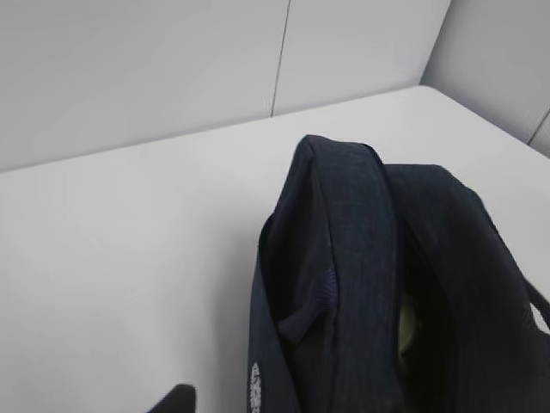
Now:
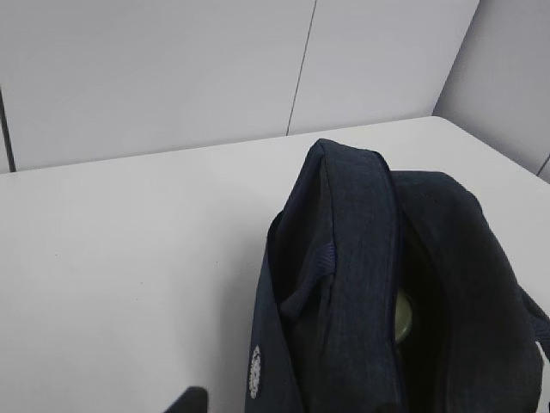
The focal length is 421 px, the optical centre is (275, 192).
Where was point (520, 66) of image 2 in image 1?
[510, 31]
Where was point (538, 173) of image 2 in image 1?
[529, 141]
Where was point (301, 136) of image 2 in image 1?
[287, 117]
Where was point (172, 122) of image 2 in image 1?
[149, 112]
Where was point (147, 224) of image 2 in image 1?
[130, 226]
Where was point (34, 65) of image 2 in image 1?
out of view
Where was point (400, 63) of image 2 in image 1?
[387, 33]
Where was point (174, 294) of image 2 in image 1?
[165, 302]
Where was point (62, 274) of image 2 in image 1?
[43, 290]
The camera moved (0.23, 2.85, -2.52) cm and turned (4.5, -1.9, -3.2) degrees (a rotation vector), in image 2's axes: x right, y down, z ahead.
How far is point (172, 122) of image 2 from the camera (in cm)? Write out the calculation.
Match in image 1: (149, 112)
Lens distortion: small
Corrected for the turn = (149, 112) rotated by (-4.5, 1.9, 3.2) degrees = (169, 140)
Shift in y = 140 − 122 = 18 px
Pixels from centre = 140 − 192 = -52 px
Depth = (focal length × move down − pixels from centre × move ahead) ÷ shift = (421 × 2.85 − (-52) × (-2.52)) ÷ 18 = (1199.85 − 131.04) ÷ 18 = 1068.81 ÷ 18 = 59.4 cm
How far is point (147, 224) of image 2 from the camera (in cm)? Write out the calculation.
Match in image 1: (130, 226)
Lens distortion: small
Corrected for the turn = (130, 226) rotated by (-4.5, 1.9, 3.2) degrees = (142, 251)
Shift in y = 251 − 224 = 27 px
Pixels from centre = 251 − 192 = 59 px
Depth = (focal length × move down − pixels from centre × move ahead) ÷ shift = (421 × 2.85 − 59 × (-2.52)) ÷ 27 = (1199.85 − (-148.68)) ÷ 27 = 1348.53 ÷ 27 = 49.9 cm
